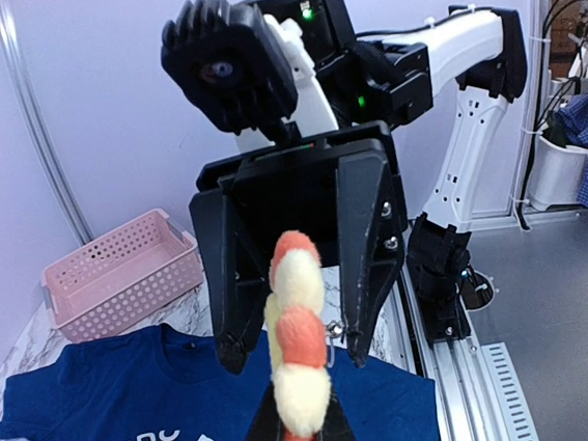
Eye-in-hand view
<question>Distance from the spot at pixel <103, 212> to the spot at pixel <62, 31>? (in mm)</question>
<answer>428 mm.</answer>
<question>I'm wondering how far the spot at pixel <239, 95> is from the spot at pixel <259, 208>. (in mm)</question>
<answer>59 mm.</answer>
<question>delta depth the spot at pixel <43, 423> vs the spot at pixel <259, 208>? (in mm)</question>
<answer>218 mm.</answer>
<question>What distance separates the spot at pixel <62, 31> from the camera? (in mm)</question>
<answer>532 mm.</answer>
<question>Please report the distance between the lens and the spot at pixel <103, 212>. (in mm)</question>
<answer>770 mm.</answer>
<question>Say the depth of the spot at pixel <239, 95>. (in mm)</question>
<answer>123 mm.</answer>
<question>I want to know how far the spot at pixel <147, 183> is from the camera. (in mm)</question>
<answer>718 mm.</answer>
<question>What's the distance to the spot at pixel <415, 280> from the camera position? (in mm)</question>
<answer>562 mm.</answer>
